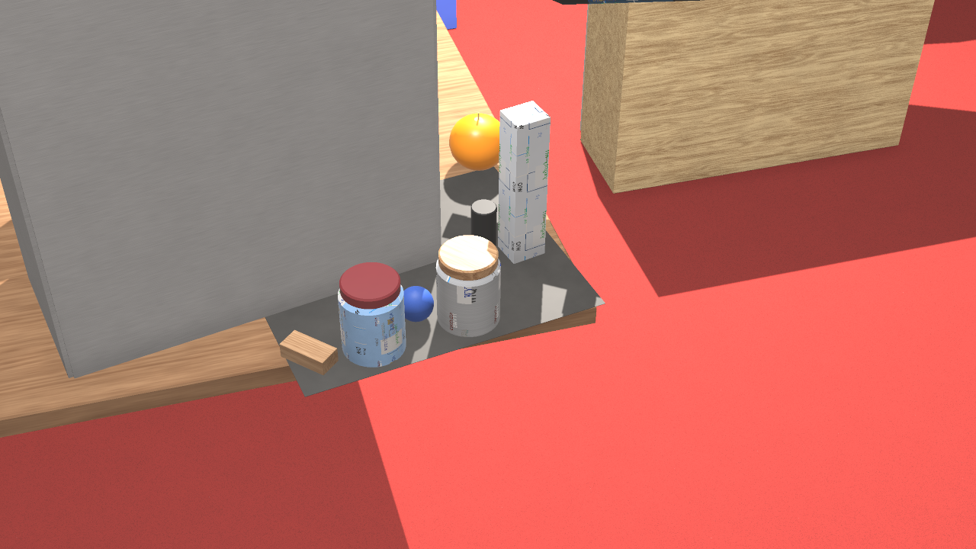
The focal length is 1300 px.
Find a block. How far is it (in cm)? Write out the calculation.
Location: (309, 352)
Endpoints: (283, 341), (334, 363)
Apparent size = sqrt((334 - 283)**2 + (363 - 341)**2) = 56 px
Actual size ~ 6.6 cm
Depth = focal length * actual size / apparent size = 1300 * 6.6 / 56 = 153.2 cm
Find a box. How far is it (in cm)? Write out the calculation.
Location: (523, 181)
Endpoints: (498, 181), (546, 182)
Apparent size = sqrt((546 - 498)**2 + (182 - 181)**2) = 48 px
Actual size ~ 5.9 cm
Depth = focal length * actual size / apparent size = 1300 * 5.9 / 48 = 159.8 cm
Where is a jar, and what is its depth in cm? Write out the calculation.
Location: (468, 286)
Endpoints: (468, 235), (468, 337)
Apparent size = 337 - 235 = 102 px
Actual size ~ 12.0 cm
Depth = focal length * actual size / apparent size = 1300 * 12.0 / 102 = 152.9 cm
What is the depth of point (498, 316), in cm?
153.6
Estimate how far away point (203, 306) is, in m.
1.503
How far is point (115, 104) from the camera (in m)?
1.300
